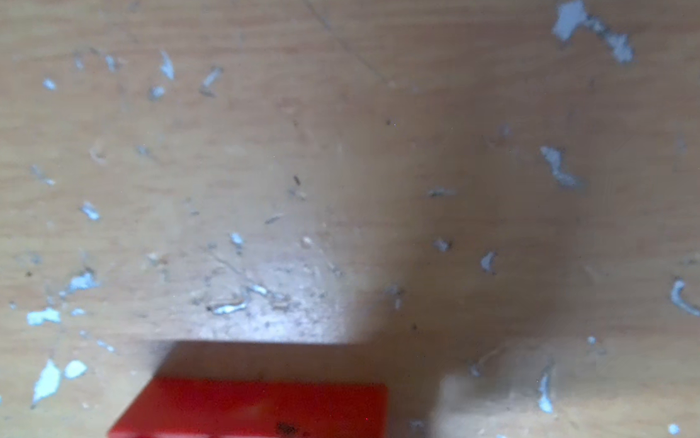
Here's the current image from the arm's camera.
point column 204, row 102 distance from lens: 9.1 centimetres
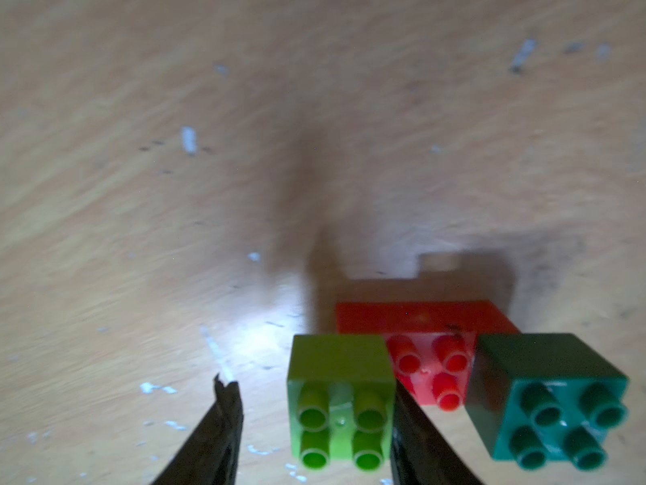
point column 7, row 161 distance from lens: 9.2 centimetres
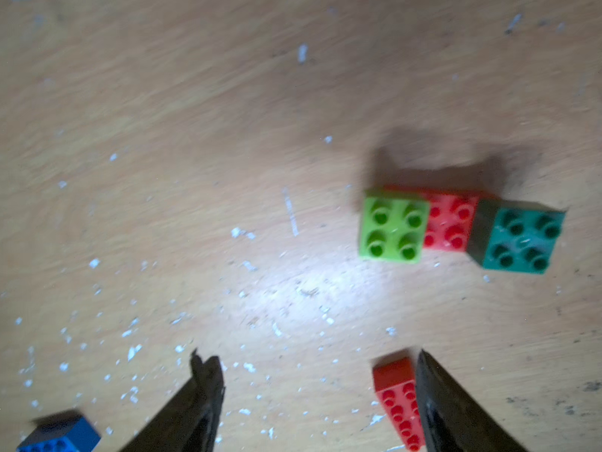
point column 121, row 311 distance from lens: 21.3 centimetres
